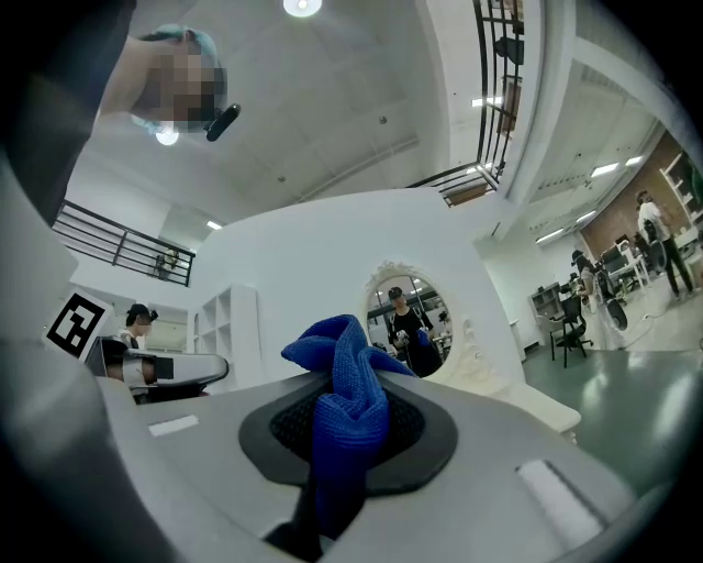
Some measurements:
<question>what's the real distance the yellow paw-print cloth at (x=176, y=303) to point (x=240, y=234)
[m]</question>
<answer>not in frame</answer>
